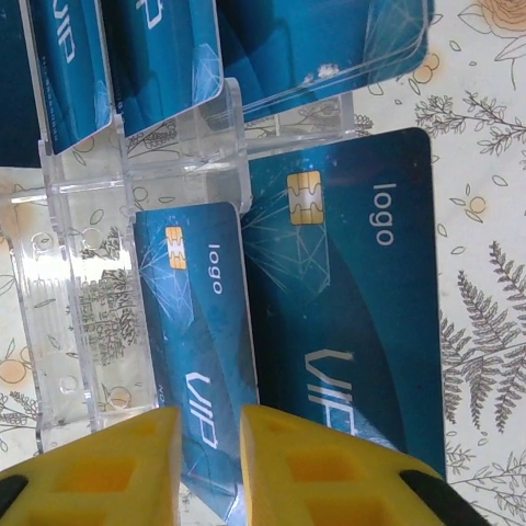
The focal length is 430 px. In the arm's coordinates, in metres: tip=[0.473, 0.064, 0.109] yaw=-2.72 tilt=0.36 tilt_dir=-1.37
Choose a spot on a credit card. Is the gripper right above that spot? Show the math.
Credit card: at (197, 340)
Spot straight below the gripper: (206, 402)
Offset right in the picture ≈ -0.001 m
Offset up in the picture ≈ 0.015 m
Picture right, in the arm's axes = (cos(yaw), sin(yaw)) = (cos(-2.72), sin(-2.72)) = (-0.912, -0.409)
Picture up, in the arm's axes = (-sin(yaw), cos(yaw)) = (0.409, -0.912)
Move = offset right × picture right + offset up × picture up = -0.001 × (-0.912, -0.409) + 0.015 × (0.409, -0.912) = (0.007, -0.013) m
Goal = tip + move = (0.473, 0.064) + (0.007, -0.013) = (0.480, 0.051) m
Distance to move = √(0.007² + (-0.013)²) = 0.015 m
Lined up (within 0.02 m)? 0.015 < 0.02, so yes
